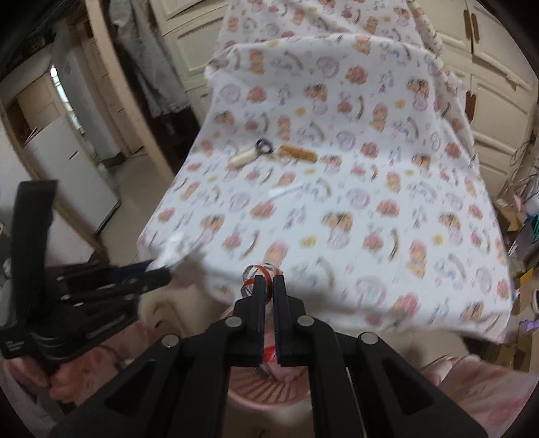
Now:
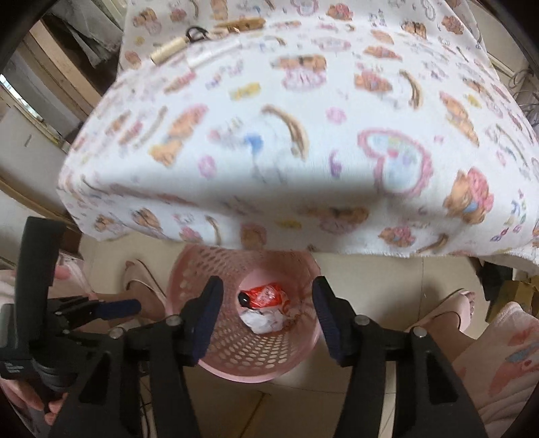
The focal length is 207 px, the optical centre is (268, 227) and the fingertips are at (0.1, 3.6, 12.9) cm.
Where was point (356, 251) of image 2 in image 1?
[351, 326]
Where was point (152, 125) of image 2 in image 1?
[251, 245]
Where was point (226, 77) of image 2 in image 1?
[295, 222]
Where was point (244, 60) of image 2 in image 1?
[305, 207]
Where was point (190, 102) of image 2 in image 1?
[275, 236]
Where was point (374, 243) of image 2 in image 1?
[362, 322]
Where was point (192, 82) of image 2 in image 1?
[272, 214]
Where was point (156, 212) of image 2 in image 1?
[235, 289]
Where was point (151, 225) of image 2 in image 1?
[227, 295]
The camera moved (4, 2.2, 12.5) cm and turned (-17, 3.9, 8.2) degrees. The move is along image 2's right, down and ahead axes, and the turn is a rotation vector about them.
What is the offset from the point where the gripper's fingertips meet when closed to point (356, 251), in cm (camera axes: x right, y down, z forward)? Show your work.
Same point in image 1: (351, 326)
Lens distortion: too large to triangulate
Depth: about 14.0 cm
Right of the camera: about 6.4 cm
Down from the camera: about 1.7 cm
From the fingertips = (right, down, depth) - fingertips = (6.4, 1.7, 14.0) - (0.1, 3.6, 12.9) = (6.3, -1.9, 1.1) cm
Between the fingers? no
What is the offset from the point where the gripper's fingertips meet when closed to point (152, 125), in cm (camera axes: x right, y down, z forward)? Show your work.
Same point in image 1: (251, 245)
Lens distortion: too large to triangulate
Depth: about 11.2 cm
Right of the camera: about -7.8 cm
Down from the camera: about -6.9 cm
From the fingertips = (right, down, depth) - fingertips = (-7.8, -6.9, 11.2) - (0.1, 3.6, 12.9) = (-7.9, -10.5, -1.7) cm
Between the fingers? no
